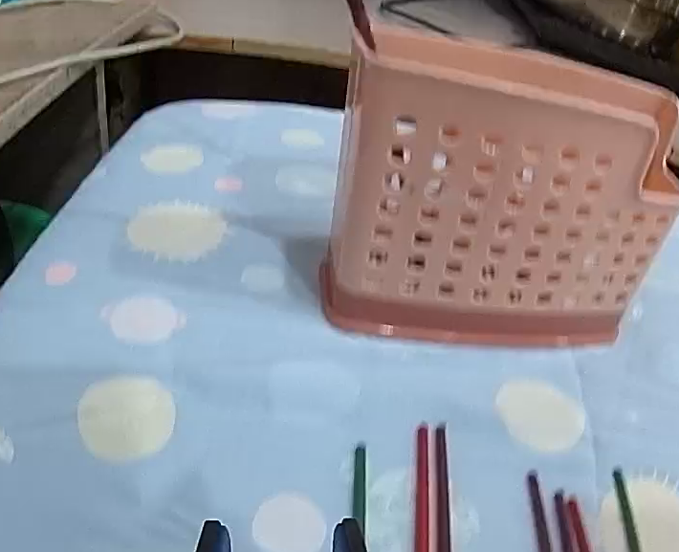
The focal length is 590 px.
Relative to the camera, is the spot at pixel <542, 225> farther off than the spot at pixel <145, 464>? Yes
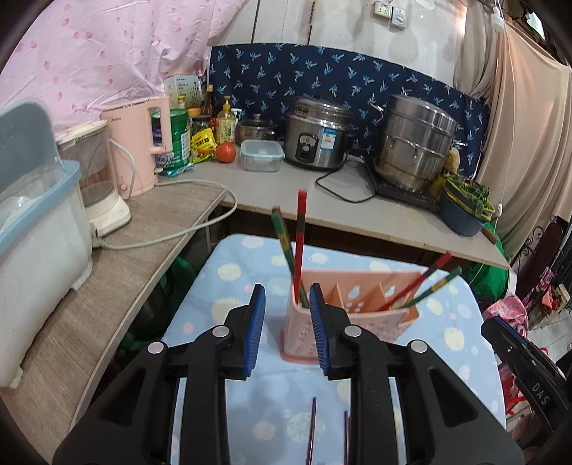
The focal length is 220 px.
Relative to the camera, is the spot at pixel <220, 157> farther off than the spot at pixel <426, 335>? Yes
